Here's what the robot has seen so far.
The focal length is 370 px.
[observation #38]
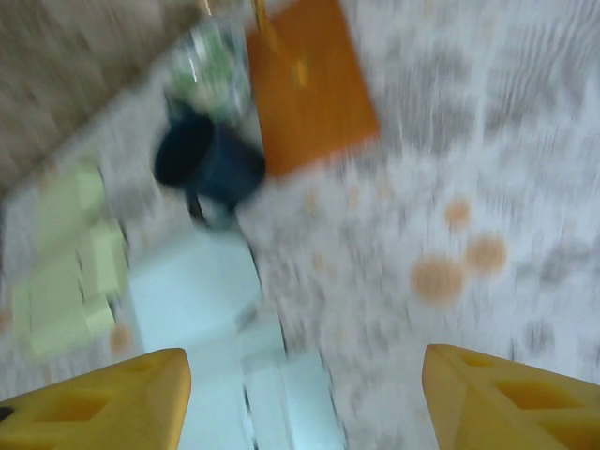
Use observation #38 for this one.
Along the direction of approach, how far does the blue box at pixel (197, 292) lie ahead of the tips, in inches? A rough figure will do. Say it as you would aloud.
Eleven inches
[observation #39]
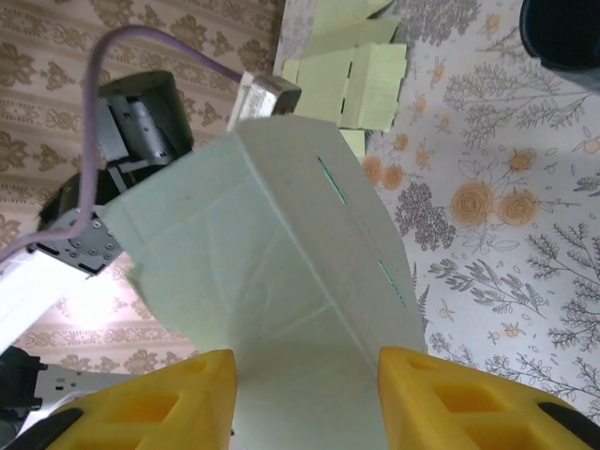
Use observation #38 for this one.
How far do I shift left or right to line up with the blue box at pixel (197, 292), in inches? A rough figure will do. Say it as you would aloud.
Five inches left
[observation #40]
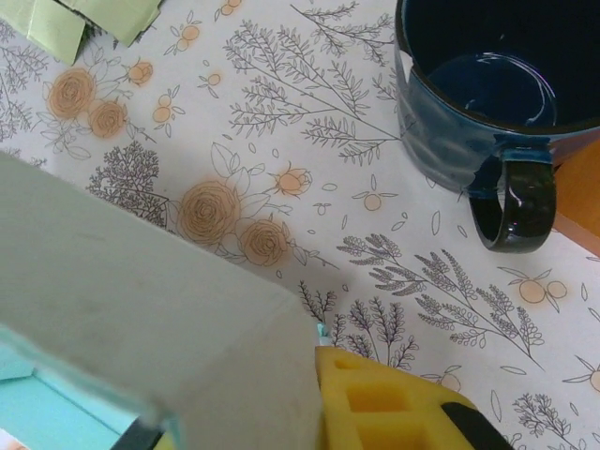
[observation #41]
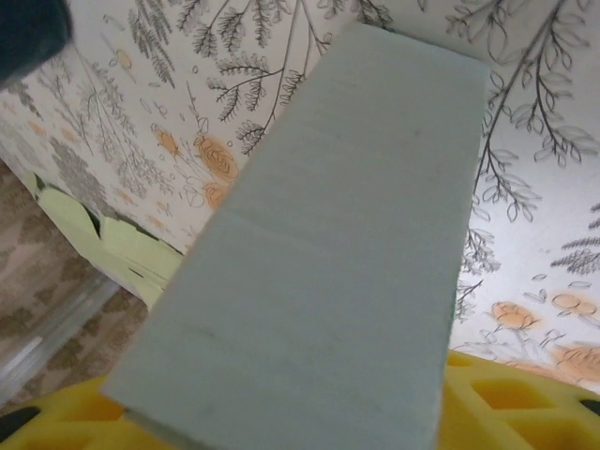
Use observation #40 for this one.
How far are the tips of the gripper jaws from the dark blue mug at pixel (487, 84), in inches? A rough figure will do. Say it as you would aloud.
Seven inches
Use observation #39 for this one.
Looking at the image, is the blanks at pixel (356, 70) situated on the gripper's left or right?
Right
